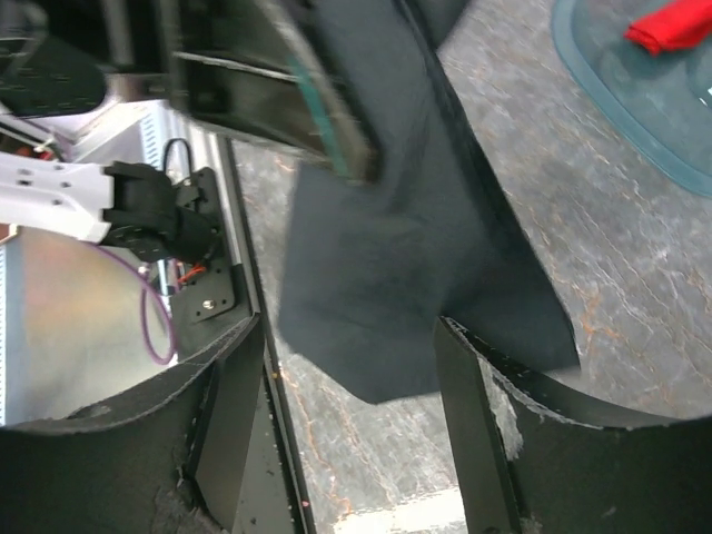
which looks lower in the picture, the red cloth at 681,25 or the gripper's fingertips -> The gripper's fingertips
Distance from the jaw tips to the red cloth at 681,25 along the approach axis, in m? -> 0.298 metres
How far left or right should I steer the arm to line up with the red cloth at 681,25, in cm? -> Right: 27.2 centimetres
